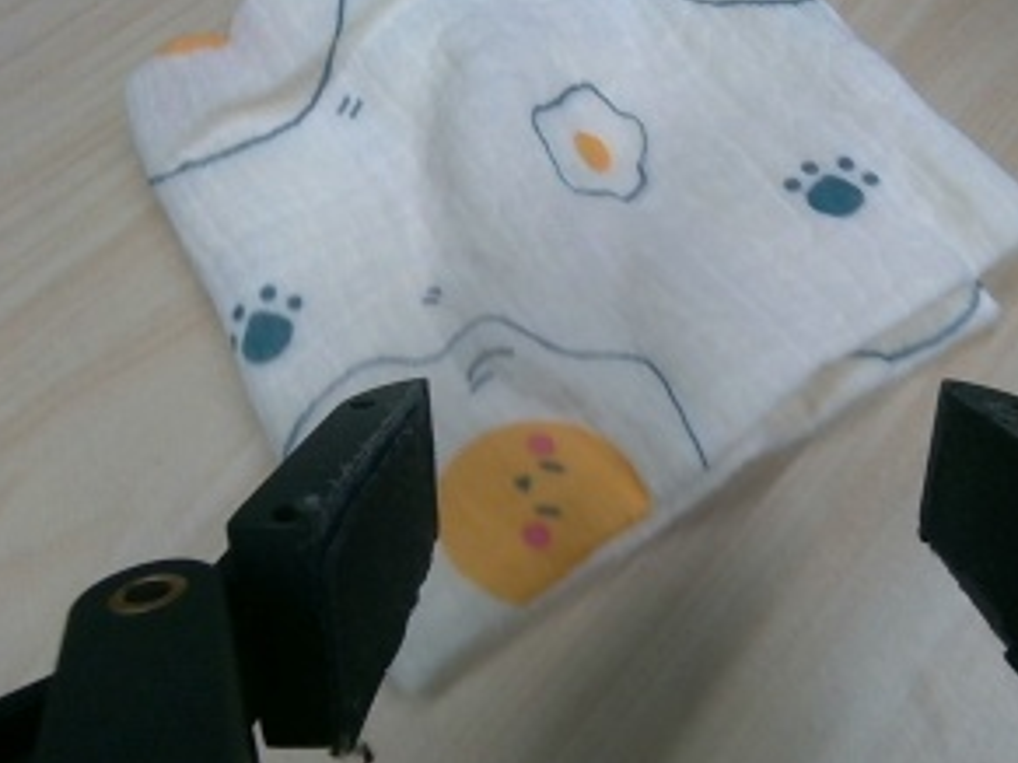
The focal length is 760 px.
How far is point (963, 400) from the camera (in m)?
0.091
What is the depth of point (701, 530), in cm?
14.2
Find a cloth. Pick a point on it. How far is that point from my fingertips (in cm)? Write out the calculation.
Where the fingertips would meet: at (684, 425), depth ≈ 11.2 cm
Cloth: at (575, 225), depth ≈ 14.9 cm
Ahead = object depth - fingertip depth = 14.9 - 11.2 = 3.7 cm
Right of the fingertips ≈ -1.8 cm
Down from the fingertips ≈ -3.7 cm
Total distance = sqrt(ahead^2 + right^2 + down^2) = sqrt(3.7^2 + (-1.8)^2 + (-3.7)^2) = 5.5 cm
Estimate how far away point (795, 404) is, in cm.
14.1
